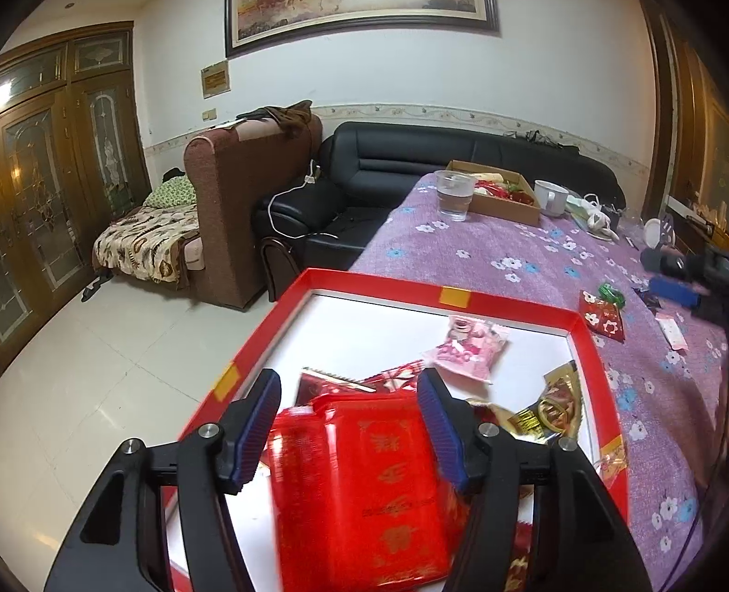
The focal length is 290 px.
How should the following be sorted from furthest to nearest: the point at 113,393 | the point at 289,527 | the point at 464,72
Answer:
1. the point at 464,72
2. the point at 113,393
3. the point at 289,527

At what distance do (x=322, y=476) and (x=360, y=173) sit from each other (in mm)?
1601

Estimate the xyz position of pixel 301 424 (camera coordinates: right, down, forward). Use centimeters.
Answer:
(-2.4, 5.0, 10.3)

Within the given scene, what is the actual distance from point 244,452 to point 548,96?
202.9cm

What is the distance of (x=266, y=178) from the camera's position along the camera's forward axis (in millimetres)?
1250

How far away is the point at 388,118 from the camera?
156.3 cm

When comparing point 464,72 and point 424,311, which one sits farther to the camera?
point 464,72

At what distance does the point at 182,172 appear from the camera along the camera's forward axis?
2.130m

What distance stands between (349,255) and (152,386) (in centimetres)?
109.1

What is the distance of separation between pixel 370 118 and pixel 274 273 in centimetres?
115.9

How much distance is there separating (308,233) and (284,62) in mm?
1396

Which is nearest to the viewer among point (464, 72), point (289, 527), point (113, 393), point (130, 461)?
point (130, 461)

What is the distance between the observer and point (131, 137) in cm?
182.2

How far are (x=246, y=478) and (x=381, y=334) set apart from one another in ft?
0.572

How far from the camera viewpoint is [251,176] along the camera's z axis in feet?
3.786

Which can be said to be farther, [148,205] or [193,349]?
[148,205]

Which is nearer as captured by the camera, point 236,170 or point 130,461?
point 130,461

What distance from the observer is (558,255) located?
0.369m

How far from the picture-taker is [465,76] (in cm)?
125.8

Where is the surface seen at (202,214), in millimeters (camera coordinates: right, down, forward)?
(-720, -369, 1101)

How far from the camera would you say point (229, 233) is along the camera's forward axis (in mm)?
1158

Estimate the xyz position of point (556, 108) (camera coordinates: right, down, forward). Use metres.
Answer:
(1.200, -1.148, 1.168)

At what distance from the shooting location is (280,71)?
148.3 centimetres
